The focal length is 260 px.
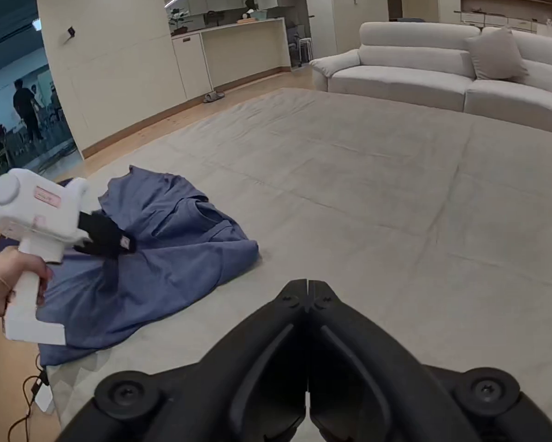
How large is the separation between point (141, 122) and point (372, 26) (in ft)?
9.200

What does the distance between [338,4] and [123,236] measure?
5267mm

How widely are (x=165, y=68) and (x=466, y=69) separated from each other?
3208 mm

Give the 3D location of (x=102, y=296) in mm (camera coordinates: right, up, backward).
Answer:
(-238, -113, -310)

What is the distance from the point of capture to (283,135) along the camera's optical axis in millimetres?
701

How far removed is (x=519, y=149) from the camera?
0.428m

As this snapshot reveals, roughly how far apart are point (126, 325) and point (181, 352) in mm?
94

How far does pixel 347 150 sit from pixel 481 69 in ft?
5.727

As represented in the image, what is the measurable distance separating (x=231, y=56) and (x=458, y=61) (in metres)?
3.128

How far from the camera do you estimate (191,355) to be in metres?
0.278

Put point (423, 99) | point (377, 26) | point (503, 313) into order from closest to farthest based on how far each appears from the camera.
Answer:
1. point (503, 313)
2. point (423, 99)
3. point (377, 26)

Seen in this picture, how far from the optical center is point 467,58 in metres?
1.379

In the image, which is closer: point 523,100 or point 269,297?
point 269,297

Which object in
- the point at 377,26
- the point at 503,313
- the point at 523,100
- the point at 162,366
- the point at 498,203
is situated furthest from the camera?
the point at 377,26

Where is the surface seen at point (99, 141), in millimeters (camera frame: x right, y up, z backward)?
(-2071, 811, -2527)

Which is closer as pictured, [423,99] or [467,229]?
[467,229]

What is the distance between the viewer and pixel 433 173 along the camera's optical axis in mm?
432

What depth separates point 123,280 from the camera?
34.2cm

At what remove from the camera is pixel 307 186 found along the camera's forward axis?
486mm

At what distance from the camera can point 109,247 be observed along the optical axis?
34.3cm

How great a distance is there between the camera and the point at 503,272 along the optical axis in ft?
0.812

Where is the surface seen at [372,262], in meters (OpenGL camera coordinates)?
(0.123, -0.056, -0.324)
